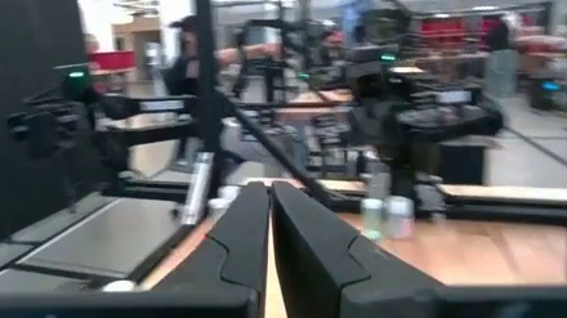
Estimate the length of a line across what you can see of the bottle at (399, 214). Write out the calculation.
True size ≈ 6.8 cm
Opposite edges: (399, 196), (399, 238)
Size in pixels = 238 − 196 = 42 px
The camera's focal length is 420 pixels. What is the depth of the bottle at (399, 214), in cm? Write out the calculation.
Distance from the camera = focal length × true size ÷ size in pixels = 420 × 6.8 ÷ 42 = 68.0 cm
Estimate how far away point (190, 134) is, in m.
1.009
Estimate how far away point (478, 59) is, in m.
4.388
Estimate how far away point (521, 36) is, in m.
4.385
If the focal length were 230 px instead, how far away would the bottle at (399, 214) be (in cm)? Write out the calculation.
Distance from the camera = focal length × true size ÷ size in pixels = 230 × 6.8 ÷ 42 = 37.2 cm
